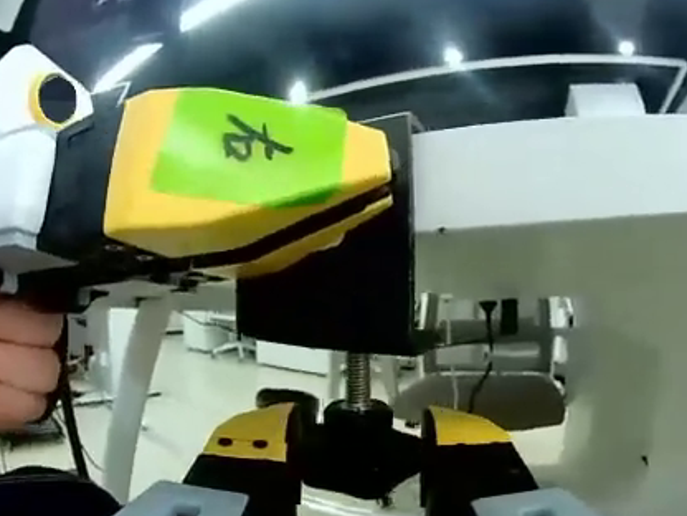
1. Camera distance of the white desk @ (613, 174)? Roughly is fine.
~2 inches
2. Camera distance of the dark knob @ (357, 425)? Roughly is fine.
~4 inches
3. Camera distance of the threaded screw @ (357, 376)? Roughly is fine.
~4 inches
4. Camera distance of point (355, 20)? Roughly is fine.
~94 inches
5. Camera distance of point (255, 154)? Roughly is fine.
~2 inches
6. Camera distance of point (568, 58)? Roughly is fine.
~91 inches
